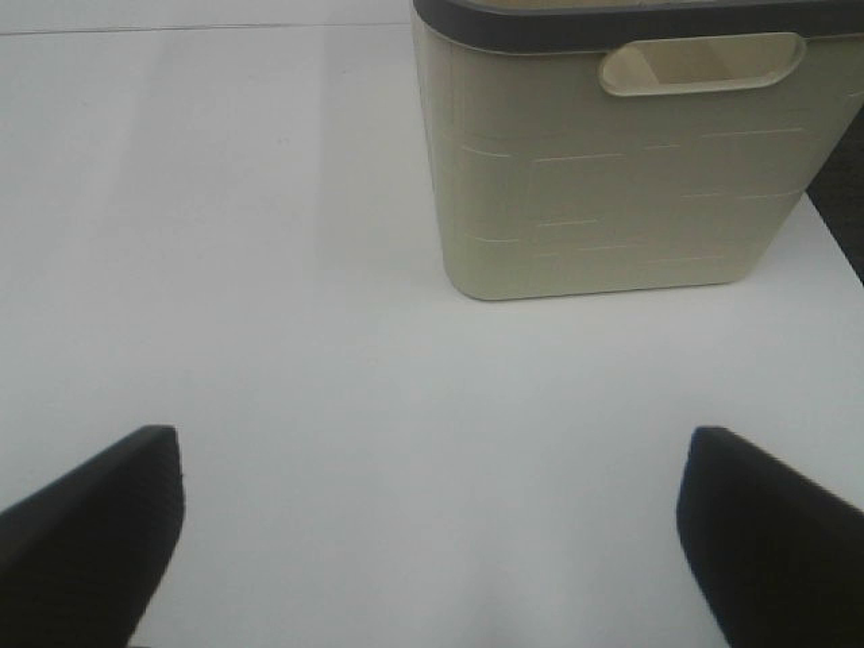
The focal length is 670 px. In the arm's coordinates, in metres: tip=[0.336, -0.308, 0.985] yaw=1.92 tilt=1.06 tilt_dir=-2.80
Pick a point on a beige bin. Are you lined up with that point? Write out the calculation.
Beige bin: at (623, 147)
Where the gripper would land if lowered straight down: below the picture
Gap right in the picture ≈ 0.103 m
Gap up in the picture ≈ 0.227 m
Picture right, in the arm's axes = (cos(yaw), sin(yaw)) = (cos(1.92), sin(1.92)) = (-0.342, 0.940)
Picture up, in the arm's axes = (-sin(yaw), cos(yaw)) = (-0.940, -0.342)
Move = gap right × picture right + gap up × picture up = 0.103 × (-0.342, 0.940) + 0.227 × (-0.940, -0.342) = (-0.249, 0.019) m
Goal = tip + move = (0.336, -0.308) + (-0.249, 0.019) = (0.087, -0.289) m
Length of the move = √((-0.249)² + 0.019²) = 0.250 m
Lined up (within 0.02 m)? 0.250 ≥ 0.02, so no
